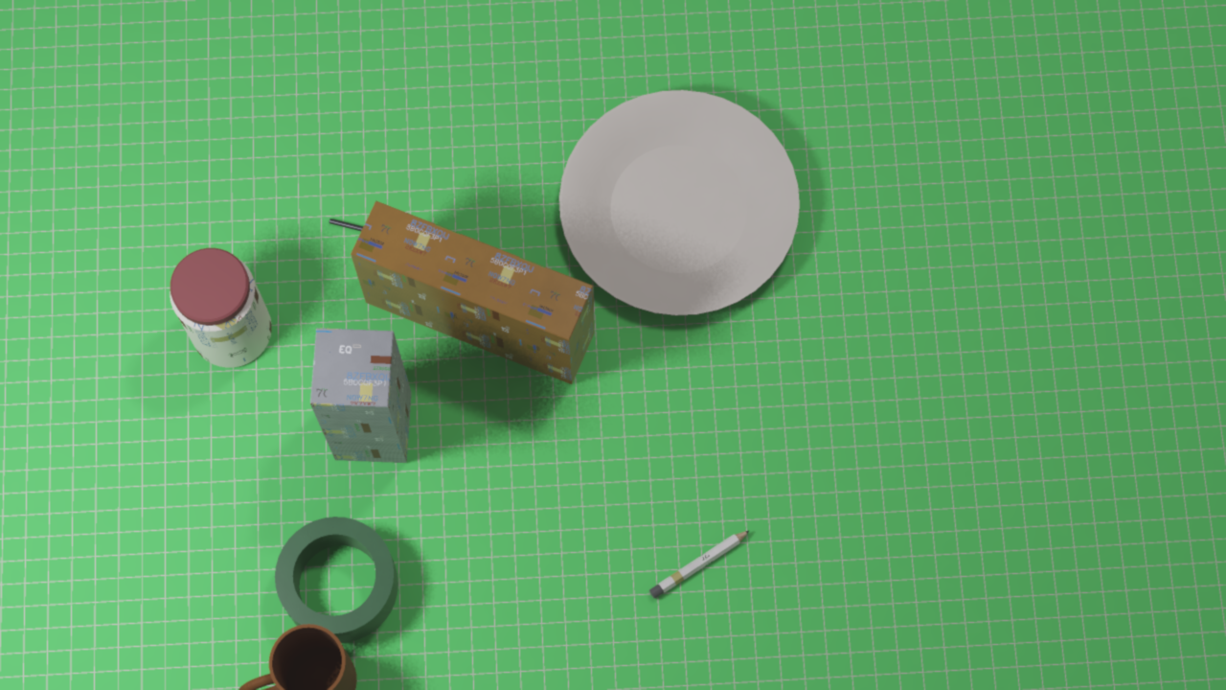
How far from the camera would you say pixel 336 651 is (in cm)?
222.0

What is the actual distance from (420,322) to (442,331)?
2.2 cm

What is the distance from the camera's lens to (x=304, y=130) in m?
2.380

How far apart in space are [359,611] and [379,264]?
31.8 centimetres

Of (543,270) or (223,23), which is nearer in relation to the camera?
(543,270)

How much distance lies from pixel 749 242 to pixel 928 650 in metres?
0.430

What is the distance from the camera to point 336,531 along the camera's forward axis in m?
2.209

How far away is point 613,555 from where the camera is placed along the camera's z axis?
225.1cm

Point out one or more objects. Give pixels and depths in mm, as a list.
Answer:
- jar [220, 307]: 2177 mm

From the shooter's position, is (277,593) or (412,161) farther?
(412,161)

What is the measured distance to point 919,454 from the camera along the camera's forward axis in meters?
2.280

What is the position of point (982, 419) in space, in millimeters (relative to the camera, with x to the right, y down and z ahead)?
(353, 71, 2290)

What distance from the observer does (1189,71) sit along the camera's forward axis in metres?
2.398

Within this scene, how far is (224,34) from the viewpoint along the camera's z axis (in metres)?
2.411

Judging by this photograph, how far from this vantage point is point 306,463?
7.475 feet

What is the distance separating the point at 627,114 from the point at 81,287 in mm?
559

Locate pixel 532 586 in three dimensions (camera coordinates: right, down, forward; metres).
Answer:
(-0.076, 0.226, 2.243)
